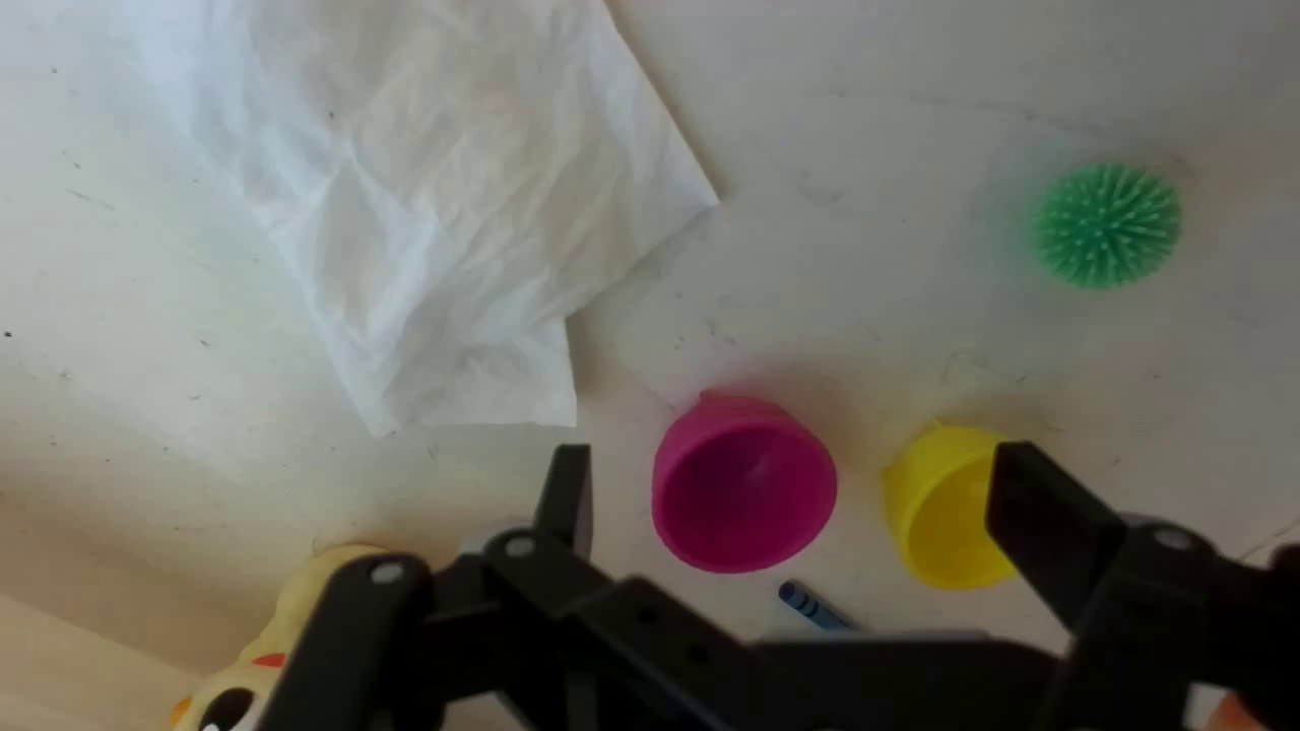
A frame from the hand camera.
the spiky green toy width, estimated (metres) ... 0.04
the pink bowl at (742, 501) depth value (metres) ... 0.26
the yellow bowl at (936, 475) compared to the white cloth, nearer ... white cloth
